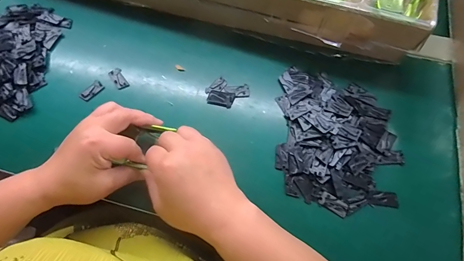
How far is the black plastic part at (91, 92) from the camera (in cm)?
44.8
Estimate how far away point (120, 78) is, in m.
0.45
